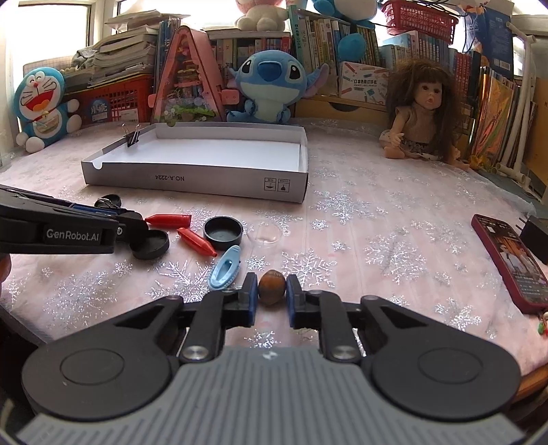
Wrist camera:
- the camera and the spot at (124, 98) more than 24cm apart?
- yes
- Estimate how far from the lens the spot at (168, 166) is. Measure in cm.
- approximately 26.4cm
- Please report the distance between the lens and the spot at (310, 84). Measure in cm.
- approximately 51.0cm
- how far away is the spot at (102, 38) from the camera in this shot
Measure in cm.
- approximately 65.3cm
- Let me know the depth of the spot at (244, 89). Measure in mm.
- approximately 484mm
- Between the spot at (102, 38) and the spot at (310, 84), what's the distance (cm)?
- approximately 87.9cm
